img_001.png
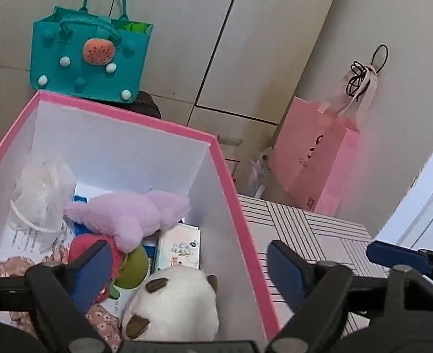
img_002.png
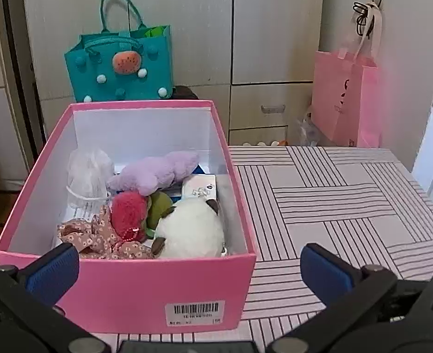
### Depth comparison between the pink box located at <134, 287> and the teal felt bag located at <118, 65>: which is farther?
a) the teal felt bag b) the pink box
a

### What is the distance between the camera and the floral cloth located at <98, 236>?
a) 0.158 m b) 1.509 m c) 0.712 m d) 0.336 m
d

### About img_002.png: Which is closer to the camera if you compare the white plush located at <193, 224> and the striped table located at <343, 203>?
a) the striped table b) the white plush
b

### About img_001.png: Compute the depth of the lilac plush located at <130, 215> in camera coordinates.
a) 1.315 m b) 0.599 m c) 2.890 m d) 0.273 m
d

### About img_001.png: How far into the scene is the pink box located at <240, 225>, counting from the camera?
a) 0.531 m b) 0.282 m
b

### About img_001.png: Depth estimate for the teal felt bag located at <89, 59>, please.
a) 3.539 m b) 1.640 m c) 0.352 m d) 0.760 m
d

